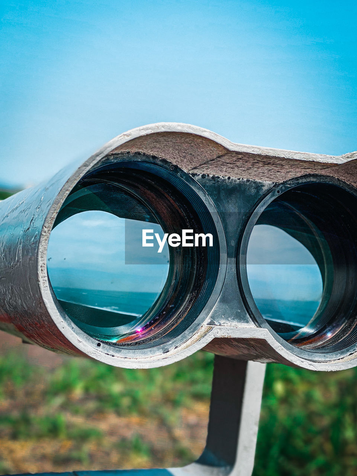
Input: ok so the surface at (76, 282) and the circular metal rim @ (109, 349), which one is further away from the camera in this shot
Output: surface at (76, 282)
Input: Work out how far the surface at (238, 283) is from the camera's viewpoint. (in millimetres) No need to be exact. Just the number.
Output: 442
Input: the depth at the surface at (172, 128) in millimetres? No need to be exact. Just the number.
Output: 390
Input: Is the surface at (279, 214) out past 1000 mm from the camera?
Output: no
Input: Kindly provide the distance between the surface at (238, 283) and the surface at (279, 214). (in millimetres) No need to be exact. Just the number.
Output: 109
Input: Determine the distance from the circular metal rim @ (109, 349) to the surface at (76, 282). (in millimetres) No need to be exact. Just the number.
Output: 125
